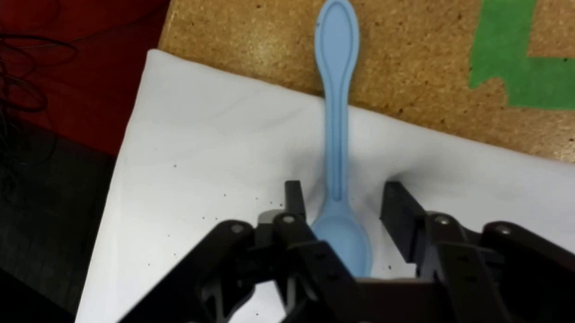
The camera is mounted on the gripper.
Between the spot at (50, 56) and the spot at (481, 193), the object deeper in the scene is the spot at (50, 56).
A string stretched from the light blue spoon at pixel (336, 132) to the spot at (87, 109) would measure 89.7 cm.
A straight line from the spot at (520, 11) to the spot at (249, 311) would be 19.6 cm long.
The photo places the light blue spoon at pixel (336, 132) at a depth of 16.2 cm.
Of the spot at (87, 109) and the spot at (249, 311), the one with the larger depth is the spot at (87, 109).
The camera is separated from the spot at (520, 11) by 15.6 cm.
